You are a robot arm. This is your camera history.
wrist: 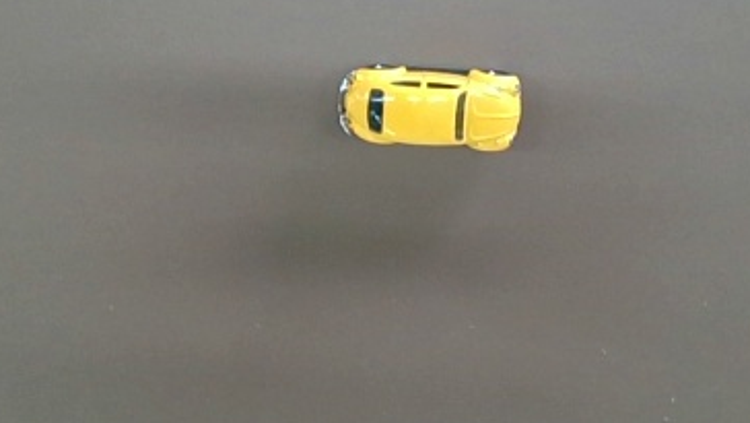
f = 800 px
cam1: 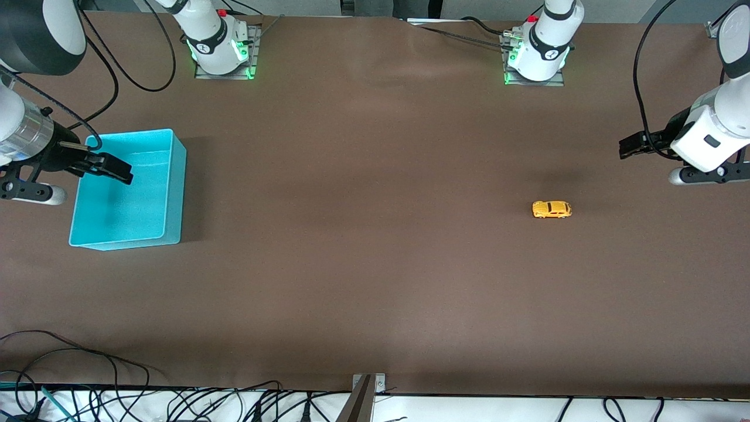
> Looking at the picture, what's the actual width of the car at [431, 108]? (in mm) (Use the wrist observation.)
45 mm.
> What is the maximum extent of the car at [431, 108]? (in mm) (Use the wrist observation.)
112 mm.
